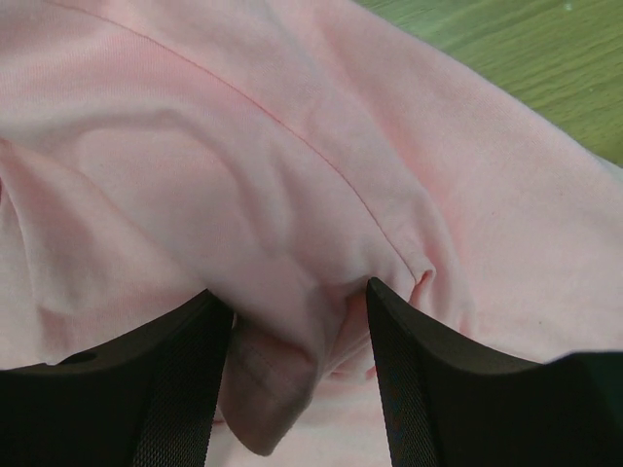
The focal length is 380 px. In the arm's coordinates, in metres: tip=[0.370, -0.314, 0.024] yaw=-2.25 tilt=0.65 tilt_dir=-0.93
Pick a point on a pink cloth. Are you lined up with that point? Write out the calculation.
Pink cloth: pixel (267, 153)
Spot straight below the gripper: (297, 286)
Offset right in the image ~ -0.012 m
Offset up in the image ~ 0.051 m
Image right, in the arm's axes = (cos(yaw), sin(yaw)) = (cos(-2.25), sin(-2.25)) = (-0.628, -0.778)
Image up, in the arm's axes = (-sin(yaw), cos(yaw)) = (0.778, -0.628)
Move = offset right * image right + offset up * image up = -0.012 * (-0.628, -0.778) + 0.051 * (0.778, -0.628) = (0.047, -0.023) m
New position = tip + move = (0.370, -0.314) + (0.047, -0.023) = (0.417, -0.337) m
Distance to move = sqrt(0.047**2 + (-0.023)**2) = 0.052 m
Lined up (within 0.02 m)? 0.052 >= 0.02, so no
